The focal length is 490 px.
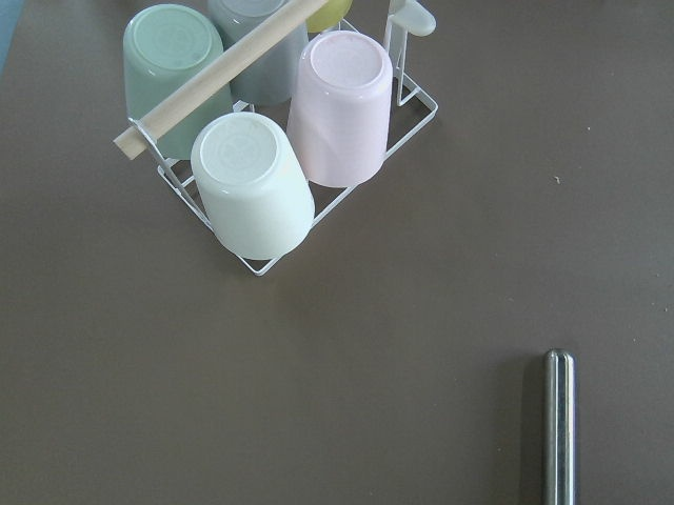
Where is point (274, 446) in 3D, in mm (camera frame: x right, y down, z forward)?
(-51, 155, 396)

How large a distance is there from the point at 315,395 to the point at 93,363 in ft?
0.608

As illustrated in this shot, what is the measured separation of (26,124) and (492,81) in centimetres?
43.9

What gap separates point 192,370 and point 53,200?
19.7 cm

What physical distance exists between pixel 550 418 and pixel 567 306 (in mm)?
98

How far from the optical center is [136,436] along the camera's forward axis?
1.290 feet

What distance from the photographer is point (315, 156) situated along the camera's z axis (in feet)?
1.078

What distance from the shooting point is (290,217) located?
0.312 meters

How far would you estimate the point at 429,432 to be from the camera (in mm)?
402

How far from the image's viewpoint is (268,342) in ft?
1.356

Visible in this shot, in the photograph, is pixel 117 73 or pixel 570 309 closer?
pixel 570 309

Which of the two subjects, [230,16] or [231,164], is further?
[230,16]

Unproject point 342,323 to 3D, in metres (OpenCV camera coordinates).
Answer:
(0.005, 0.059, 0.419)

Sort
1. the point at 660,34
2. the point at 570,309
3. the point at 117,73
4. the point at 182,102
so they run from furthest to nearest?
the point at 660,34, the point at 117,73, the point at 570,309, the point at 182,102

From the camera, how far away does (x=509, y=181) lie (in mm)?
453

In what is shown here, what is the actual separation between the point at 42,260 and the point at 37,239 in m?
0.020

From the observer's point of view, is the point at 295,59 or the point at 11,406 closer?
the point at 295,59

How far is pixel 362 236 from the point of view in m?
0.437

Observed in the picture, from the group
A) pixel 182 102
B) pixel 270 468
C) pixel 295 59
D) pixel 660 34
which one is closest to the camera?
pixel 182 102

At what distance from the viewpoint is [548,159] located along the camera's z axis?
18.10 inches

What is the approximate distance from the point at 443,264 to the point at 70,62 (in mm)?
398

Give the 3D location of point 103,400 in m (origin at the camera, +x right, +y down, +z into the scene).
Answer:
(-0.190, 0.118, 0.398)

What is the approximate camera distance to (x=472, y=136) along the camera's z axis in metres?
0.462
